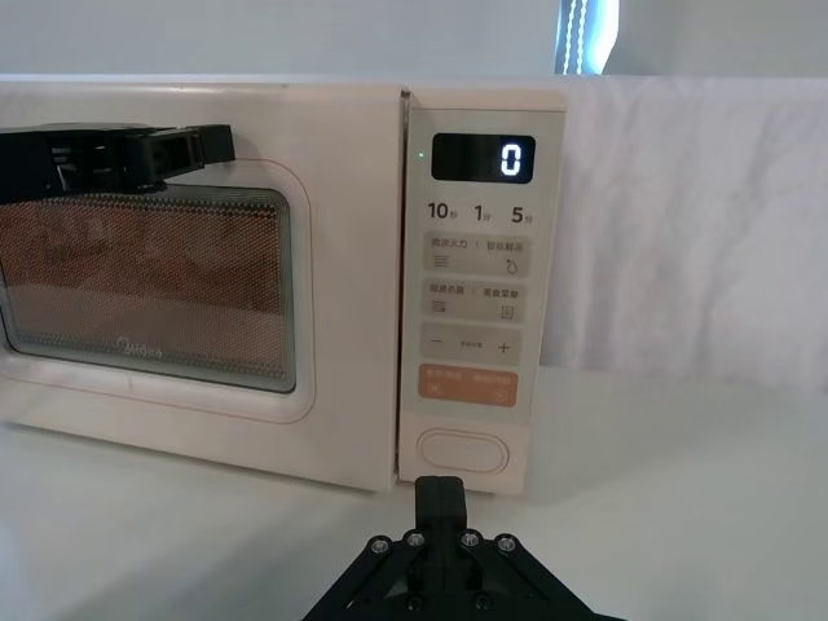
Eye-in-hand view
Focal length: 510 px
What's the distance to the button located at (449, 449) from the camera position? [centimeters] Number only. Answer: 32.1
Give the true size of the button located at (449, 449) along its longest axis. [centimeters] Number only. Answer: 5.6
